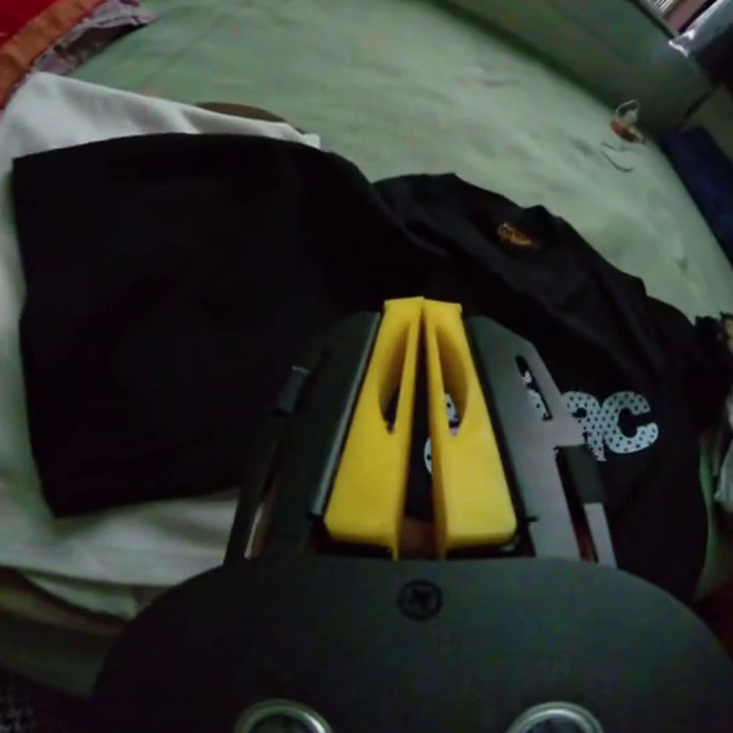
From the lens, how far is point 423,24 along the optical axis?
32.30 inches

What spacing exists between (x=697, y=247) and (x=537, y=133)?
0.777 metres

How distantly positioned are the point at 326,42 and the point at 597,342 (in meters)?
0.788

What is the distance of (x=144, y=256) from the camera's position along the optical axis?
227 millimetres

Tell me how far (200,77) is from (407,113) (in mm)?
359

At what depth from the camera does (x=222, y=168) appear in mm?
262

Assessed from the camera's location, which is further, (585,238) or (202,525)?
(585,238)

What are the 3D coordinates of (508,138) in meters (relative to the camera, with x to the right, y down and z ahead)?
(0.298, -0.495, 0.649)

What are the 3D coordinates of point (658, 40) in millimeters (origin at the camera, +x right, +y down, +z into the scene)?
(1425, -1640, 947)

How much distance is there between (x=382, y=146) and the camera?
0.479 metres

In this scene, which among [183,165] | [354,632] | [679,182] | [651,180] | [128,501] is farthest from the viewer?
[679,182]

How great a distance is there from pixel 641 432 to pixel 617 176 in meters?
0.870

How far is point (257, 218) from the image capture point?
0.277 m

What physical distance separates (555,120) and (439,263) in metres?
0.899

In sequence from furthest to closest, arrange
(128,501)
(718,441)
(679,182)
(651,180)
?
1. (679,182)
2. (651,180)
3. (718,441)
4. (128,501)

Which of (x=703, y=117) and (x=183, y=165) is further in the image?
(x=703, y=117)

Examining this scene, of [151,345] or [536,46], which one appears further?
[536,46]

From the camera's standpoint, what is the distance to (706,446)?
497mm

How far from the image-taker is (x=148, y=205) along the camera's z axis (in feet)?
0.767

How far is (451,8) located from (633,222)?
1.259m

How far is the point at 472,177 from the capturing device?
0.528 metres

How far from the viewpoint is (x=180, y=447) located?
8.45 inches

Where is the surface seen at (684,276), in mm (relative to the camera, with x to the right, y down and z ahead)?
(860, -228, 722)
